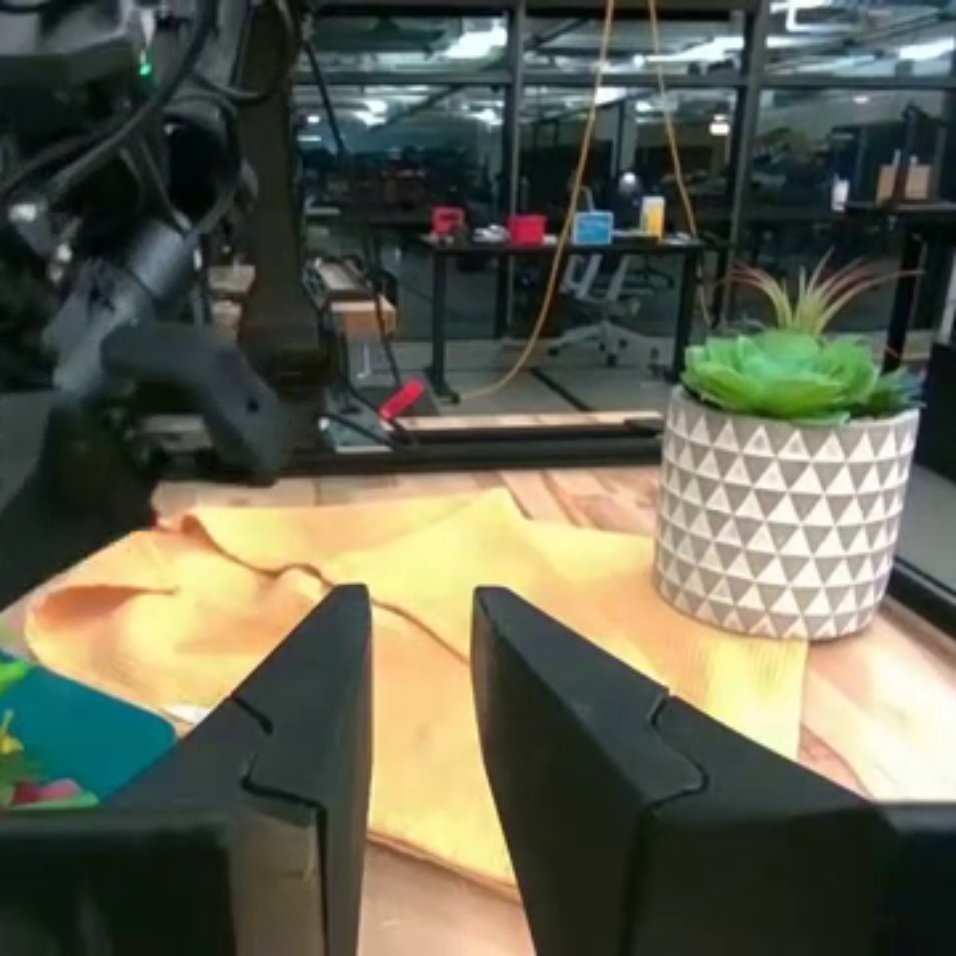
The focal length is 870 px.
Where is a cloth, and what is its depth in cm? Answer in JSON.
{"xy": [160, 622], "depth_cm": 48.1}
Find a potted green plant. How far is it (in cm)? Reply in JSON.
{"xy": [792, 423], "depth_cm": 43.8}
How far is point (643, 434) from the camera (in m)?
0.83
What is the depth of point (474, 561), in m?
0.55
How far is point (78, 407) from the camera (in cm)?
25.2
